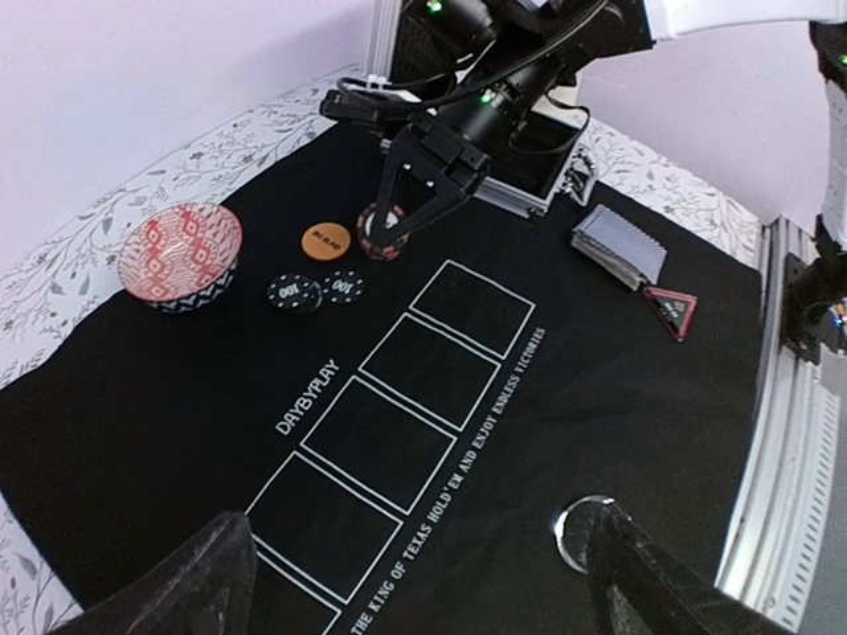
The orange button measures 4.7 cm across.
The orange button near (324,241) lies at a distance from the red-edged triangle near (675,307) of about 36.9 cm.
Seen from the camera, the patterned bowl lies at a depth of 39.1 cm.
